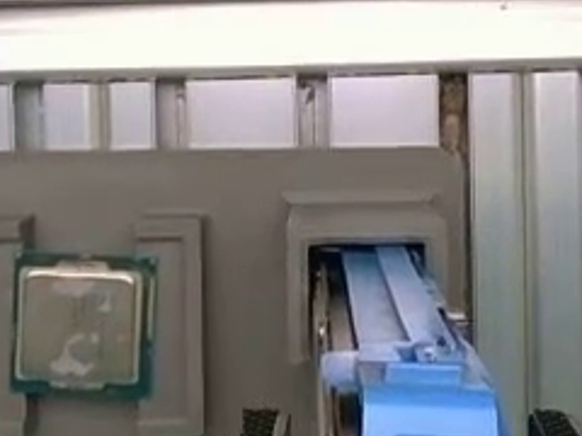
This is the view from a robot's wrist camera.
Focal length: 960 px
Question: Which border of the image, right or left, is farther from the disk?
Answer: Left

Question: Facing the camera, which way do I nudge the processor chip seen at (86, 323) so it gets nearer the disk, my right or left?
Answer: Left

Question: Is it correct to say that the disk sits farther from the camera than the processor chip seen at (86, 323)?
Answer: No

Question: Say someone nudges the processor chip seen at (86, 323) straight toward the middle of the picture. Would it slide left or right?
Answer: Right

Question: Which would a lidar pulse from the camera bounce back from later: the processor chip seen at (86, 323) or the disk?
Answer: The processor chip

